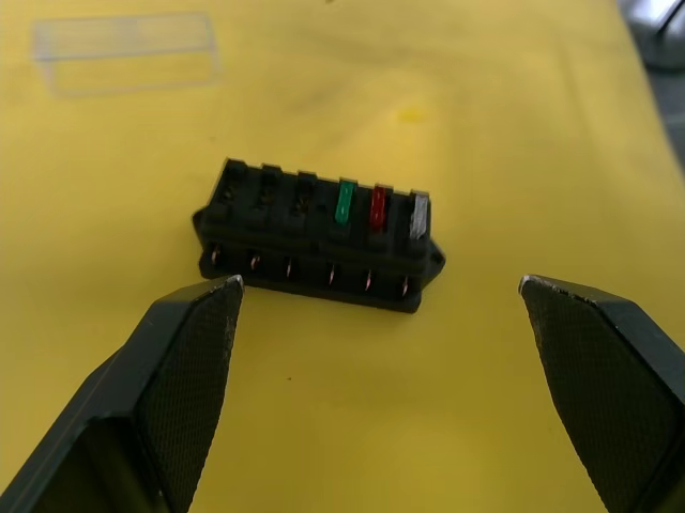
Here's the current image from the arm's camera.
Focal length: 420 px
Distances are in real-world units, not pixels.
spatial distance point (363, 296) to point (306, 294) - 2 centimetres.
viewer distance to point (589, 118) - 25 centimetres.
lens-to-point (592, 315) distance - 7 centimetres.
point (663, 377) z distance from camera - 6 centimetres.
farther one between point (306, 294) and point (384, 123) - Point (384, 123).
